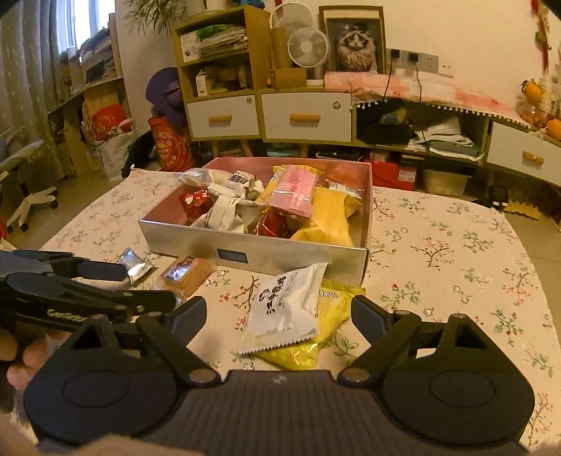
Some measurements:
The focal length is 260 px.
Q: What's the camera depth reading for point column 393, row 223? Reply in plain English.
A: 308 millimeters, roughly.
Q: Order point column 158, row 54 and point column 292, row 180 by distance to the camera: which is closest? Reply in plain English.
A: Pretty sure it's point column 292, row 180.
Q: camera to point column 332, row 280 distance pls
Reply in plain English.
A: That's 232 millimeters.
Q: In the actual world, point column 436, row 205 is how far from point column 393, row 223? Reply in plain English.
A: Close to 94 millimeters.
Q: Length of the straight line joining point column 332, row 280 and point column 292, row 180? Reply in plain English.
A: The distance is about 104 millimeters.
